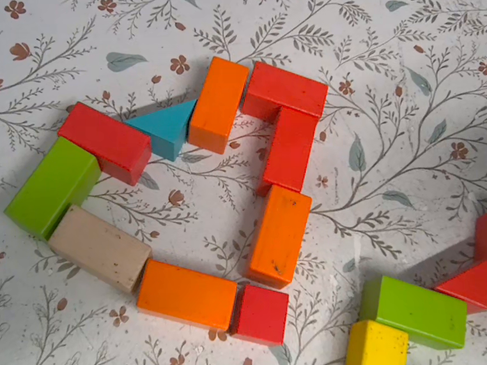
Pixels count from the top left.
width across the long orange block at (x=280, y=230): 1.2 inches
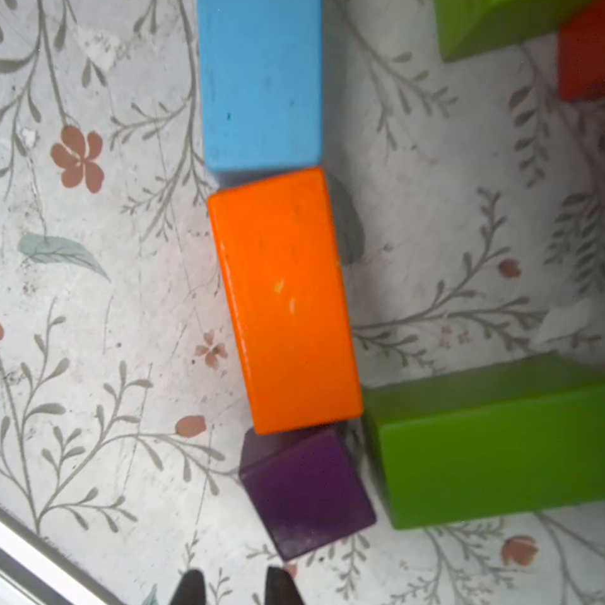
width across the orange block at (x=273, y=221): 1.1 inches
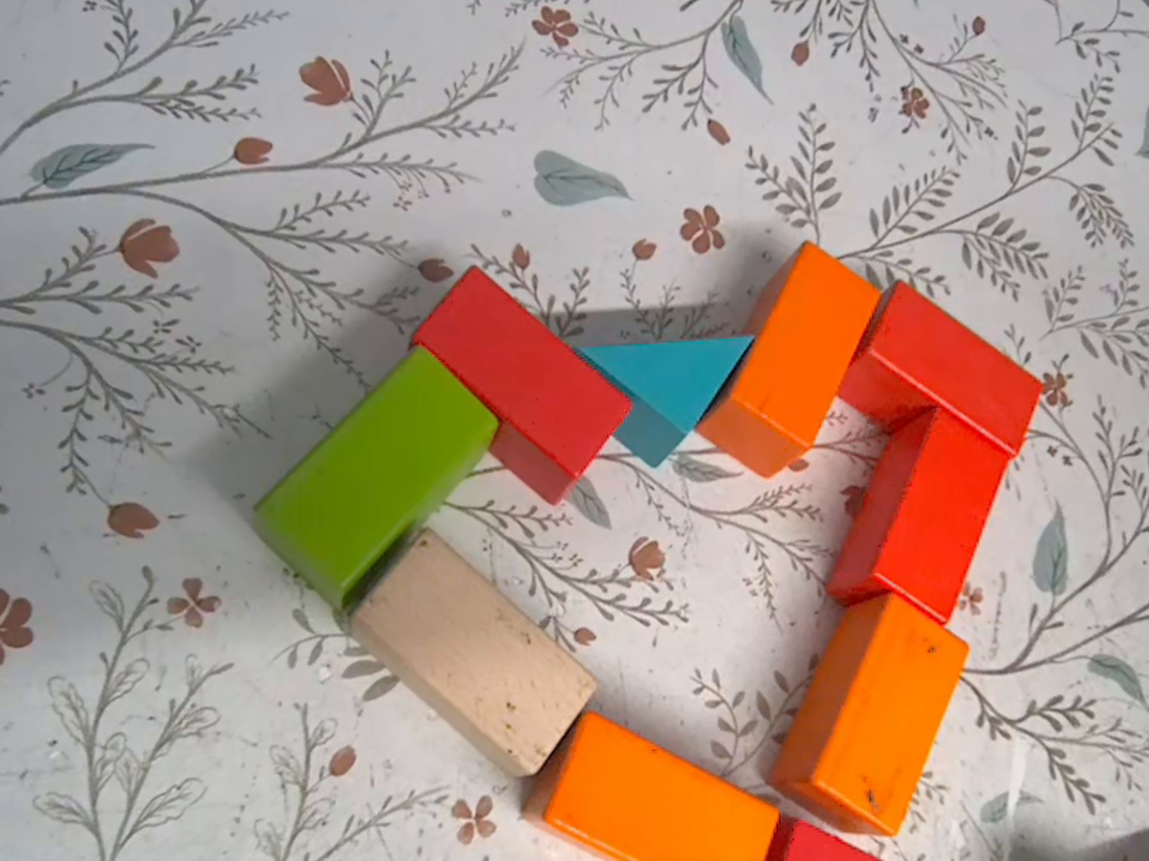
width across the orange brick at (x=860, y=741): 1.5 inches
